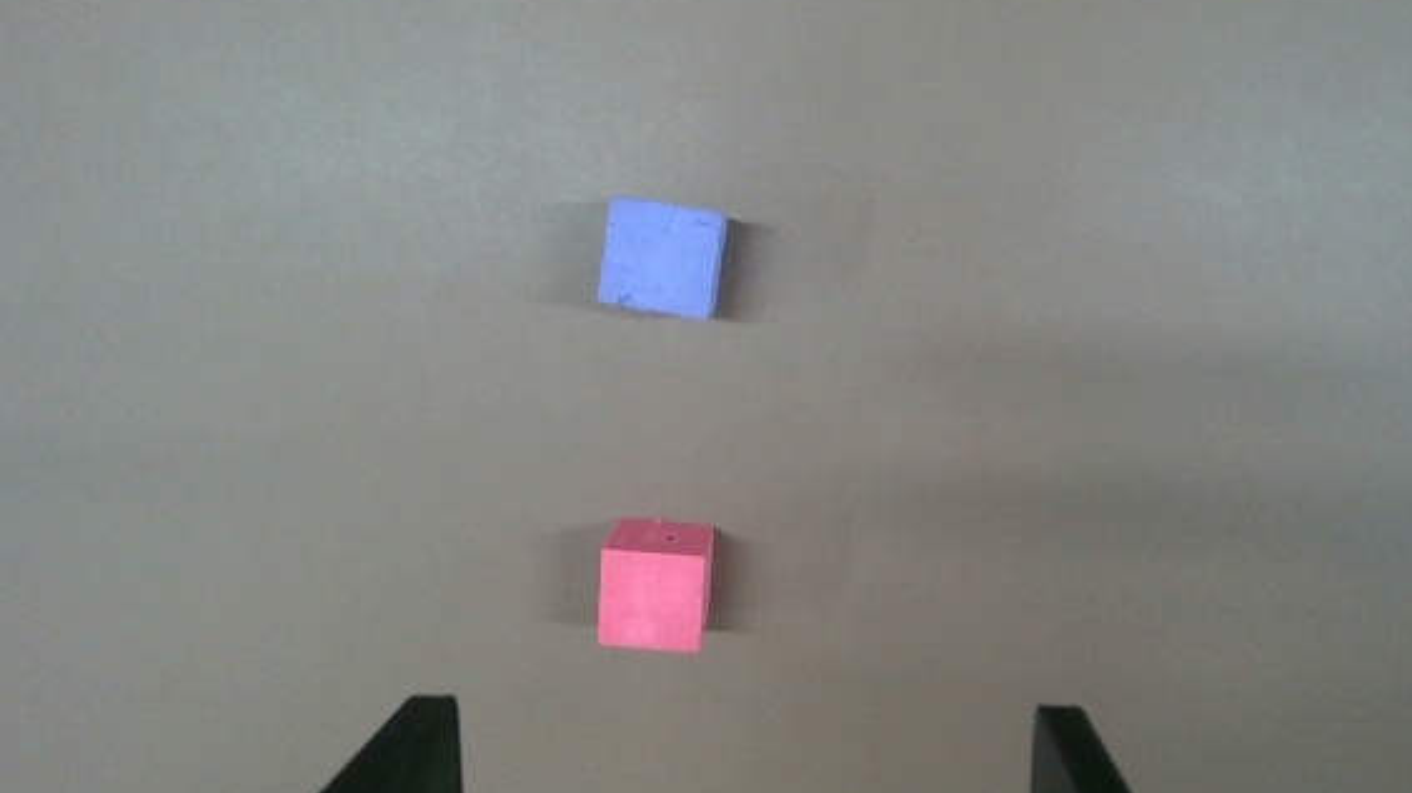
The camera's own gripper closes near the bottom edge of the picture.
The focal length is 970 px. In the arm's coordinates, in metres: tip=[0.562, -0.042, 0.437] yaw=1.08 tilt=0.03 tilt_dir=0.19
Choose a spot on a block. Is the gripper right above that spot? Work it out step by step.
Block: at (664, 251)
Spot straight below the gripper: (778, 413)
Offset right in the image ≈ -0.059 m
Offset up in the image ≈ 0.099 m
Image right, in the arm's axes = (cos(yaw), sin(yaw)) = (cos(1.08), sin(1.08)) = (0.471, 0.882)
Image up, in the arm's axes = (-sin(yaw), cos(yaw)) = (-0.882, 0.471)
Move = offset right × image right + offset up × image up = -0.059 × (0.471, 0.882) + 0.099 × (-0.882, 0.471) = (-0.115, -0.005) m
Target = tip + move = (0.562, -0.042) + (-0.115, -0.005) = (0.447, -0.047) m
Length of the move = √((-0.115)² + (-0.005)²) = 0.115 m
Lined up (within 0.02 m)? 0.115 ≥ 0.02, so no
